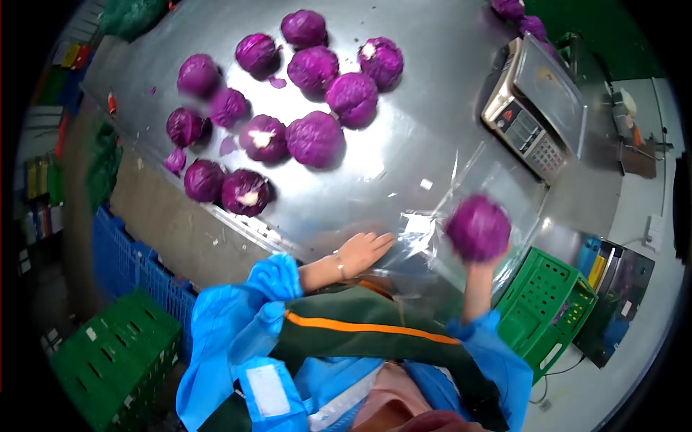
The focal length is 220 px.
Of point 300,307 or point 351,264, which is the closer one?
point 300,307

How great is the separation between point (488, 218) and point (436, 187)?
25.1 cm

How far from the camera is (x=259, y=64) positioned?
38.6cm

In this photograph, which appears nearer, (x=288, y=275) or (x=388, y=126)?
(x=288, y=275)

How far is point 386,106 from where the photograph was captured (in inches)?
18.80

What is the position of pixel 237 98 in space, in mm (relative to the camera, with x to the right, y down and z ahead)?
(-255, -243, 394)

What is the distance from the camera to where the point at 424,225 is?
0.53 meters

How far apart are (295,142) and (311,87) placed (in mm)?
123

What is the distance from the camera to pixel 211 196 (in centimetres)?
42.1

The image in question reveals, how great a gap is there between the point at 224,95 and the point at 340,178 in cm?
33.5

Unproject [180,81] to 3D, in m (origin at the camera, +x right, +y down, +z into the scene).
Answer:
(-0.416, -0.309, 0.342)

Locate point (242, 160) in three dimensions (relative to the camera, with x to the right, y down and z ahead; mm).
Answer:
(-268, -119, 478)

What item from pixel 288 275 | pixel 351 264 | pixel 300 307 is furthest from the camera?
pixel 351 264

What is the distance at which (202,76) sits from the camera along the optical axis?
1.164ft

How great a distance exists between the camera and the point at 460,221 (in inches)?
11.32

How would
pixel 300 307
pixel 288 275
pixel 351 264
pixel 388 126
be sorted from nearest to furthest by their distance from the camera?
1. pixel 300 307
2. pixel 288 275
3. pixel 351 264
4. pixel 388 126

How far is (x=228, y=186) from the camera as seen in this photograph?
39.9cm

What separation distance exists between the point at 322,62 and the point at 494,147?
1.545 feet

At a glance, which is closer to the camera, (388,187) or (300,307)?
(300,307)

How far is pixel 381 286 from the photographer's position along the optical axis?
20.72 inches

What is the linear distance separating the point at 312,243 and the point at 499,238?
404 millimetres

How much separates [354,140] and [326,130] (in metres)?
0.12

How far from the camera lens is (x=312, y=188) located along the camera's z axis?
50.7cm
